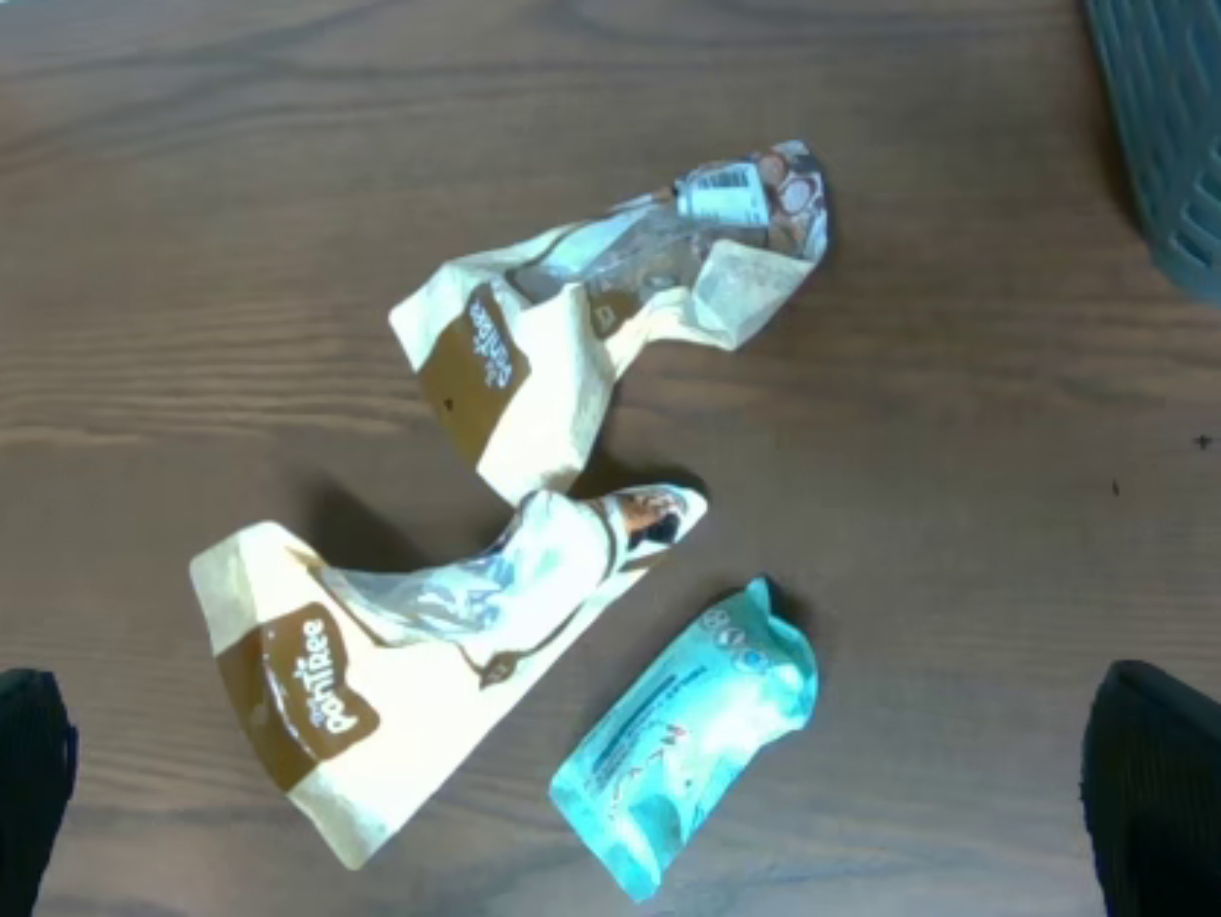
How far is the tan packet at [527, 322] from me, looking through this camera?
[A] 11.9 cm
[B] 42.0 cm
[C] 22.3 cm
B
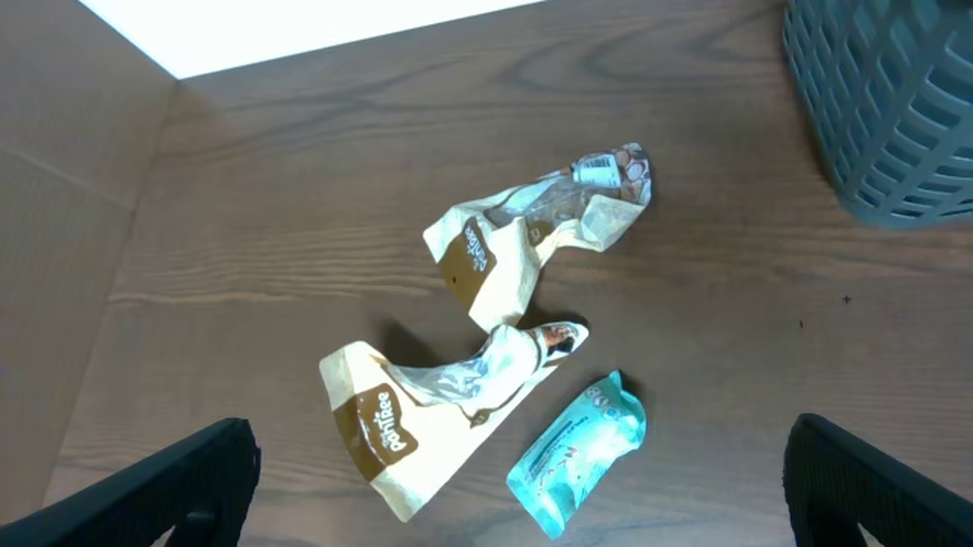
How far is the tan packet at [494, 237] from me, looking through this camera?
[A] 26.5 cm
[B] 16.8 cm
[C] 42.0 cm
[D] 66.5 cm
C
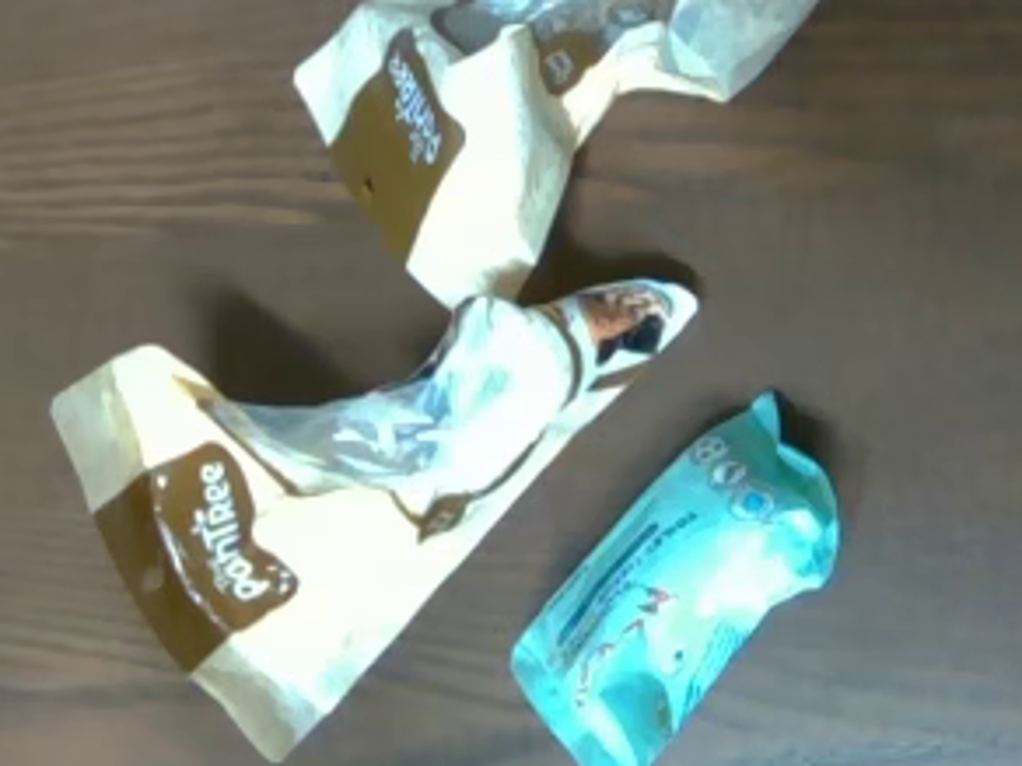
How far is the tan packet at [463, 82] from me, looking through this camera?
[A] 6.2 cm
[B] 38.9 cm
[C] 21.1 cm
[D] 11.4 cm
B
